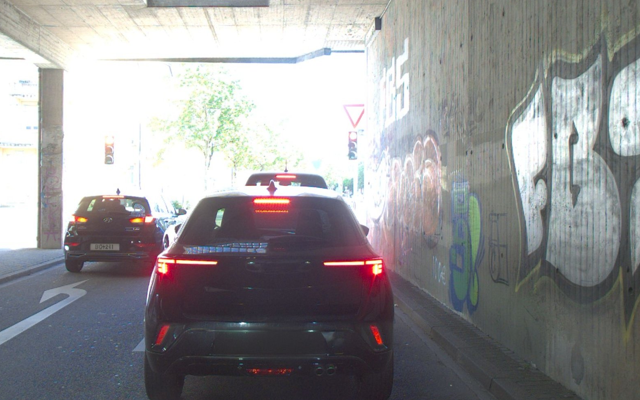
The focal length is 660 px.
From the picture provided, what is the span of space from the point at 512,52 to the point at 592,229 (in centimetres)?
212

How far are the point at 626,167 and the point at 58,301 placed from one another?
7.30m

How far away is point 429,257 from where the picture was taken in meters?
9.46

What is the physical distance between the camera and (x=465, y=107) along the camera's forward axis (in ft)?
25.5

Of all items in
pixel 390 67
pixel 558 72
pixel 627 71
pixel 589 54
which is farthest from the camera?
pixel 390 67

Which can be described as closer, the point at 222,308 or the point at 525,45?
the point at 222,308

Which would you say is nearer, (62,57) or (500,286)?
(500,286)

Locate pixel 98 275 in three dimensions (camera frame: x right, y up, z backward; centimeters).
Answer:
(-390, -127, -1149)

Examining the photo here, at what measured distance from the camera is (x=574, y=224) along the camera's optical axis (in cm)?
498

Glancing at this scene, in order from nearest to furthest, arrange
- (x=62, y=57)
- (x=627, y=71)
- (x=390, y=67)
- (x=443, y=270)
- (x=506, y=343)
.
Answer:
(x=627, y=71) → (x=506, y=343) → (x=443, y=270) → (x=390, y=67) → (x=62, y=57)

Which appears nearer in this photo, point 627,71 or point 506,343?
point 627,71

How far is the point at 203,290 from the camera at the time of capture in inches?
171

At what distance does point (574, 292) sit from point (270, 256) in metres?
2.35

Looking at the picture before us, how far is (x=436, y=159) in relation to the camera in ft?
30.2

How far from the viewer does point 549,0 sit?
5424mm

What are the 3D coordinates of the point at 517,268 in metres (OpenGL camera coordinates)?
(1.82, -0.60, -6.15)

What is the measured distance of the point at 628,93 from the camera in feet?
13.8

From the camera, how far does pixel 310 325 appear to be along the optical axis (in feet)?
14.0

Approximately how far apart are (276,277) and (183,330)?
731 millimetres

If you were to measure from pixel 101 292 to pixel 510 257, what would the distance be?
20.1 ft

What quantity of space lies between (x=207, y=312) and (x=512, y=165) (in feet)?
11.1

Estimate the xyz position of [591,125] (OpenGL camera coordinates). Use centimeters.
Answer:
(193, 50, -473)

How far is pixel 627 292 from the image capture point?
14.0ft
